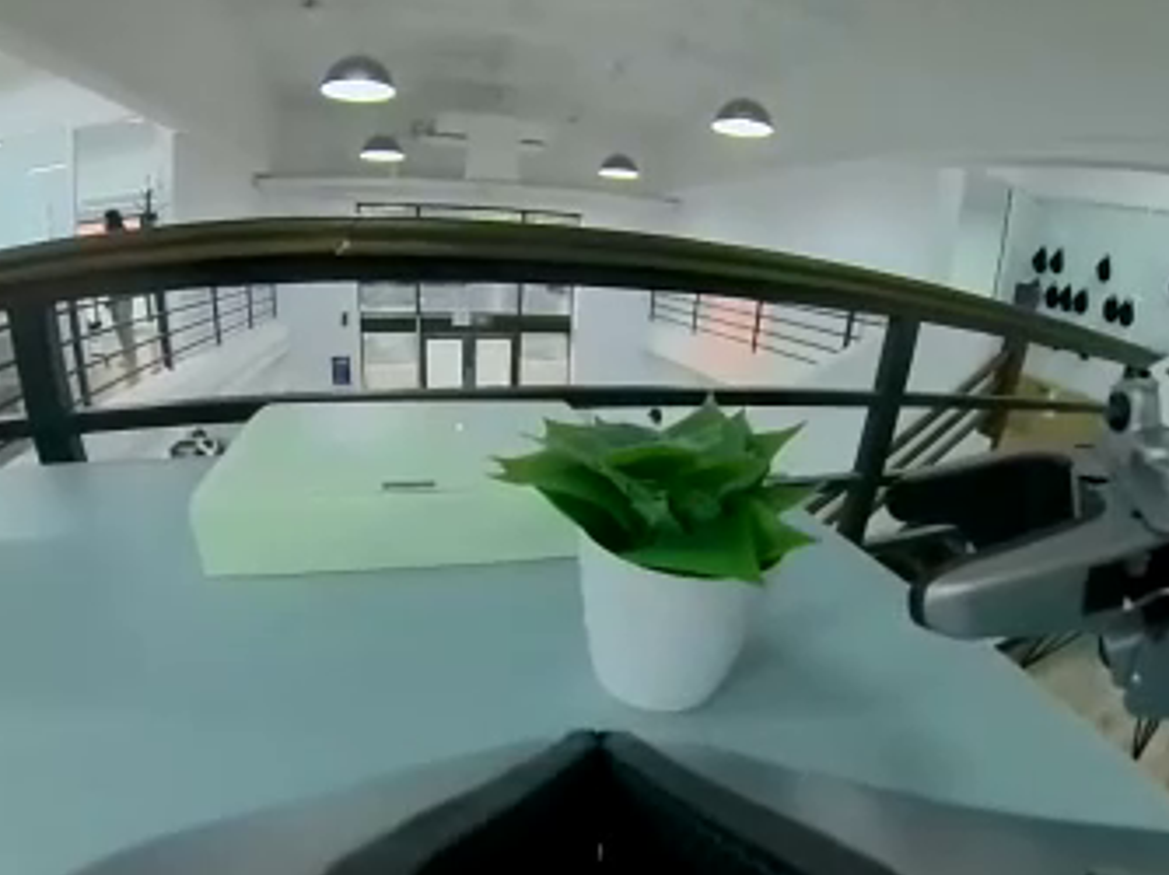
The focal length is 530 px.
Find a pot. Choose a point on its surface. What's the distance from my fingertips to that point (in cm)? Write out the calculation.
Where the fingertips would meet: pixel (619, 716), depth ≈ 11.0 cm
Pot: pixel (666, 621), depth ≈ 23.5 cm
Ahead = object depth - fingertip depth = 23.5 - 11.0 = 12.5 cm
Right of the fingertips ≈ 3.0 cm
Down from the fingertips ≈ 1.4 cm
Distance = √(ahead² + right² + down²) = √(12.5² + 3.0² + 1.4²) = 12.9 cm
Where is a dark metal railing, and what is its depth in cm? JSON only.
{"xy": [519, 260], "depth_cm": 63.7}
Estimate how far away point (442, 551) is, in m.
0.37
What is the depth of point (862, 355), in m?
2.62
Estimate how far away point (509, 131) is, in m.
5.53
